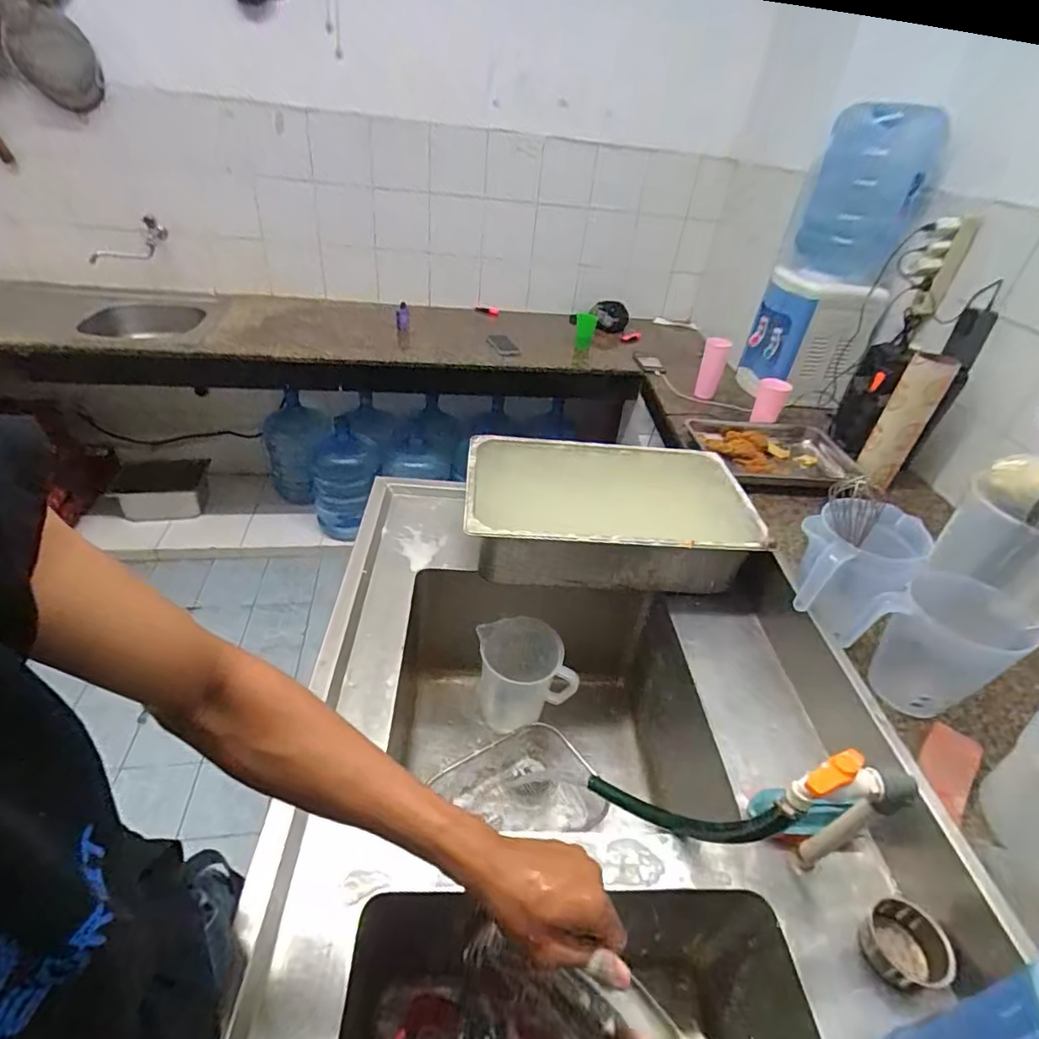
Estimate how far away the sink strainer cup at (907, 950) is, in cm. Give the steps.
Endpoints: (858, 944), (951, 944)
Actual size ≈ 9.7 cm
Apparent size = 951 - 858 = 93 px
Focal length ≈ 540 px
Depth = focal length · actual size / apparent size = 540 · 9.7 / 93 = 56.3 cm
